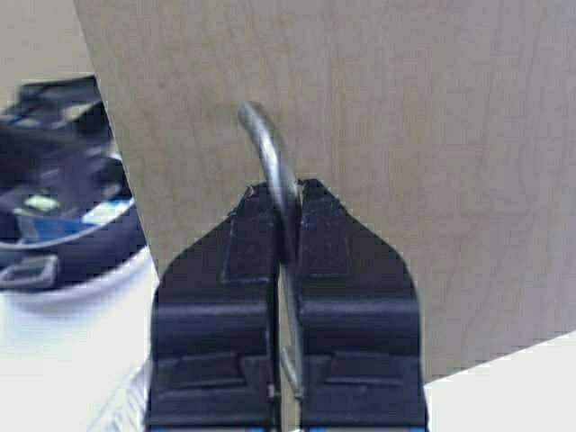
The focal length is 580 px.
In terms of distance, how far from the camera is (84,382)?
1.993 ft

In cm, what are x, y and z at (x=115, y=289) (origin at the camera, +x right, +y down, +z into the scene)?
(-24.5, 10.7, 72.1)

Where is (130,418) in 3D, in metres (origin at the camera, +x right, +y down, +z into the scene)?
(-0.179, 0.211, 0.568)

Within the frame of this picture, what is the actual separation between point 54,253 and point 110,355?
0.133 metres

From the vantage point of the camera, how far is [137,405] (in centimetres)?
57.8

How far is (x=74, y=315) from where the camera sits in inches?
27.08

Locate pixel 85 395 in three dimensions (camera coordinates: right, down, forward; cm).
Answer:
(-23.3, 19.8, 59.5)

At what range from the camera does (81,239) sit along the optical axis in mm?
661

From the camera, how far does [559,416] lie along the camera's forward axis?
0.536 meters

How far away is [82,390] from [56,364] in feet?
0.180

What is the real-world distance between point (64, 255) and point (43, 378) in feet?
0.445

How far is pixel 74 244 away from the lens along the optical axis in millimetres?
657

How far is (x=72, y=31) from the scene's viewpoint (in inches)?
31.62

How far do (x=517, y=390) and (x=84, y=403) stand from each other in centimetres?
43.2

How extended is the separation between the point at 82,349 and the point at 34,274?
10.0 cm

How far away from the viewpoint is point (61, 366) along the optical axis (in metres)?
0.627

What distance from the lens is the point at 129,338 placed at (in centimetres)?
65.3
